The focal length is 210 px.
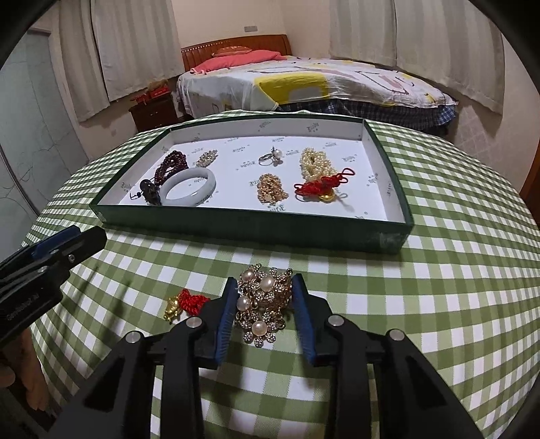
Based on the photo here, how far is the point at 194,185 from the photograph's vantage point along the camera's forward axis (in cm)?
23.2

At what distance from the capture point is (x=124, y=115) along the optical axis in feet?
5.667

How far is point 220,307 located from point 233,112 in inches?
18.85

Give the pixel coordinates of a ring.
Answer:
(270, 157)

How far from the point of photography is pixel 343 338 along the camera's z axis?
2.49 inches

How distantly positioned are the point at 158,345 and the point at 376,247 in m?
0.149

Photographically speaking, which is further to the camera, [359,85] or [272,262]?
[359,85]

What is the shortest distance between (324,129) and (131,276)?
306mm

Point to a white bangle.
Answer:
[187,182]

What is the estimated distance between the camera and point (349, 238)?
0.137m

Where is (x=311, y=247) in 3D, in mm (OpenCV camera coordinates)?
(37, 12, 156)

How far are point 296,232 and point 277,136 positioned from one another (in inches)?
8.07

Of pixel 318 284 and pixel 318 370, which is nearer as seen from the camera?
pixel 318 370

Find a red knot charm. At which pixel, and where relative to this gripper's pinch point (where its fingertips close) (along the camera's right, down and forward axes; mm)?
(321, 189), offset (52, -75, 53)

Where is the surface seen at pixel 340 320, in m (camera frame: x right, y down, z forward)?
(0.030, 0.035, 0.072)

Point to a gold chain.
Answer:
(270, 189)

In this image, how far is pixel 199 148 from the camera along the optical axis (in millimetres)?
305

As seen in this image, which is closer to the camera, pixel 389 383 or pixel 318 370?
pixel 389 383

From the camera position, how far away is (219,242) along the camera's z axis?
0.560ft

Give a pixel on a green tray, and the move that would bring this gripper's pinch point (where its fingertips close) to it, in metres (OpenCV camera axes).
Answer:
(236, 227), offset (-0.021, -0.040, 0.026)

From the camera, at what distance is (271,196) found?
19.2 cm

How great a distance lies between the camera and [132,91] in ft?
5.015
